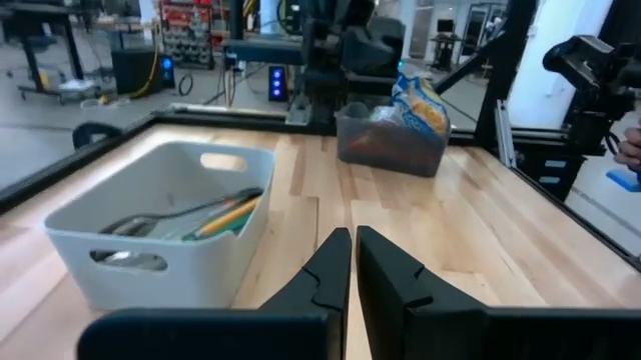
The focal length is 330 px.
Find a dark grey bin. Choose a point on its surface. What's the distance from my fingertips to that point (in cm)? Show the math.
Where the fingertips would meet: at (353, 239), depth ≈ 11.0 cm
Dark grey bin: at (391, 150), depth ≈ 55.6 cm
Forward = object depth - fingertip depth = 55.6 - 11.0 = 44.6 cm
Right of the fingertips ≈ 10.6 cm
Down from the fingertips ≈ -7.5 cm
Distance = sqrt(forward^2 + right^2 + down^2) = sqrt(44.6^2 + 10.6^2 + (-7.5)^2) = 46.5 cm
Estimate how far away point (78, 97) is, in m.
4.068
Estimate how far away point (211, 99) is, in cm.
430.2
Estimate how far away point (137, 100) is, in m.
4.280
